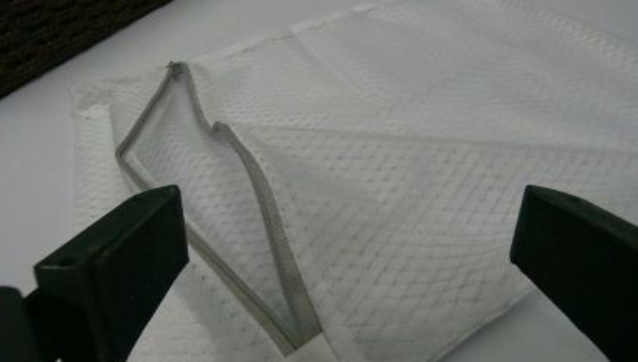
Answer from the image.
<question>Compute the depth of the spot at pixel (146, 261) in camera coordinates. Tell me briefly.</question>
<answer>The spot at pixel (146, 261) has a depth from the camera of 0.073 m.</answer>
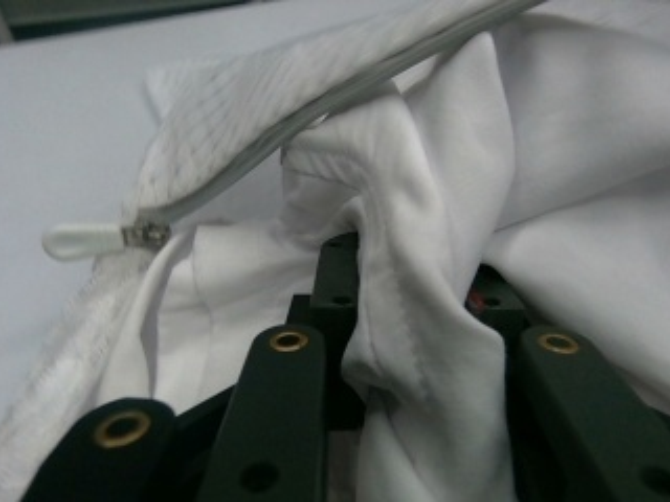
<question>Compute the depth of the spot at pixel (72, 84) in camera coordinates. Tell me briefly.</question>
<answer>The spot at pixel (72, 84) has a depth from the camera of 0.279 m.</answer>
